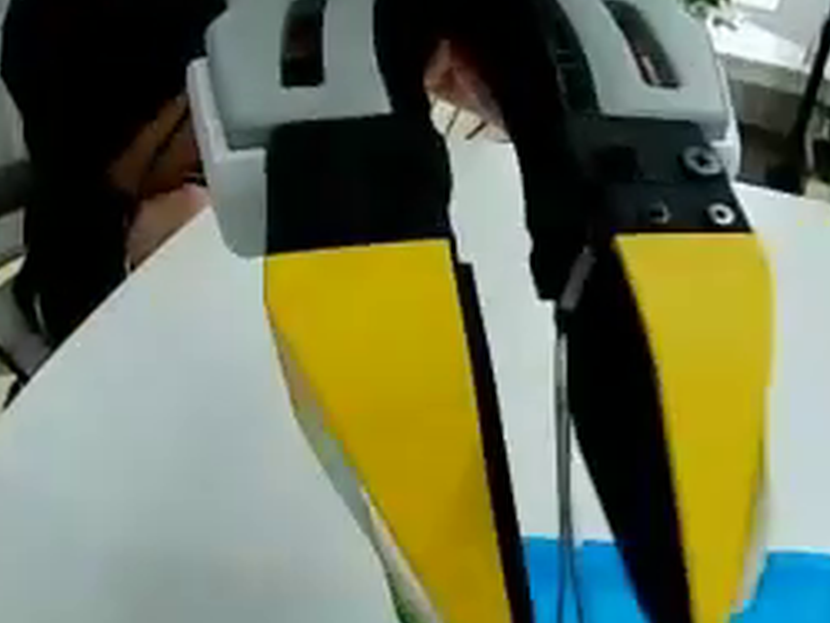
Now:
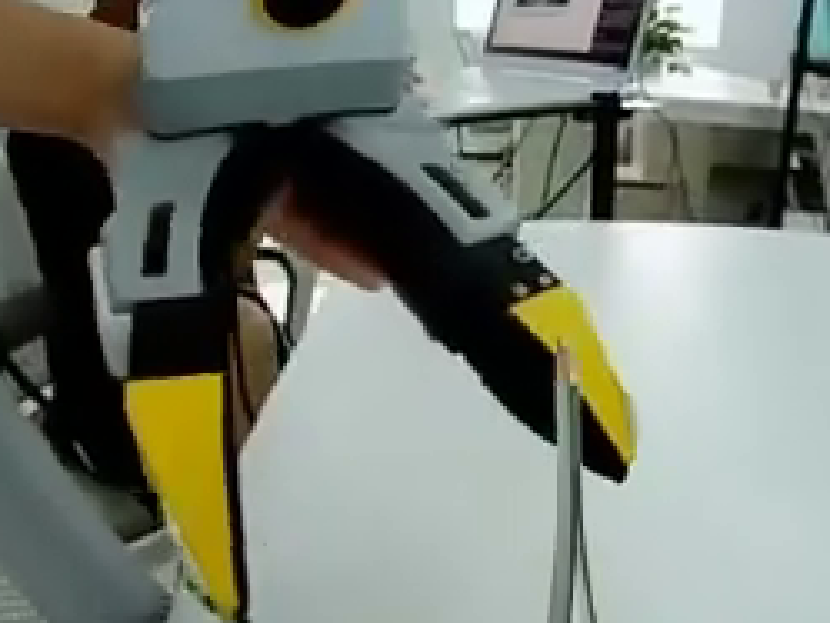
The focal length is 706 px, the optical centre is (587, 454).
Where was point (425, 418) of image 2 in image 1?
[243, 305]
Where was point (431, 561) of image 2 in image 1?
[177, 429]
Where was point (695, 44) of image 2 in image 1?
[747, 3]
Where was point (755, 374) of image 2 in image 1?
hidden
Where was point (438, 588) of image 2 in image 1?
[170, 453]
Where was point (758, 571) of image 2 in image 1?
hidden
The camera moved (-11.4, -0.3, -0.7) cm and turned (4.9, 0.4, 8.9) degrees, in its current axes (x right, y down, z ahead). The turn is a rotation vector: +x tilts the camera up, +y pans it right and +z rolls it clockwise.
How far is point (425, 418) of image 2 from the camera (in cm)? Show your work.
In image 1: (243, 305)
Lens distortion: too large to triangulate
Depth by eye ~ 35.5 cm
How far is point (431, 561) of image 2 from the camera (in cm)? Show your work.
In image 1: (177, 429)
Lens distortion: too large to triangulate
Depth by eye ~ 27.0 cm
